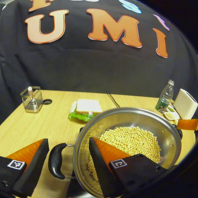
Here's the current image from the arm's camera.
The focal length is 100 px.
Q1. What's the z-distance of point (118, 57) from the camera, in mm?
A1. 410 mm

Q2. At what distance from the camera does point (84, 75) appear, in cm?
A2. 44.6 cm

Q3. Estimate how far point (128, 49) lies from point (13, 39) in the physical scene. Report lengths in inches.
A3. 23.4 in

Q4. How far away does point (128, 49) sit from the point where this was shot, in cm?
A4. 38.7 cm

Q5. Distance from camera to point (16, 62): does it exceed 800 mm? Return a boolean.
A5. False

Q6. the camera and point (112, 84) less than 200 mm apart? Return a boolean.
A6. False

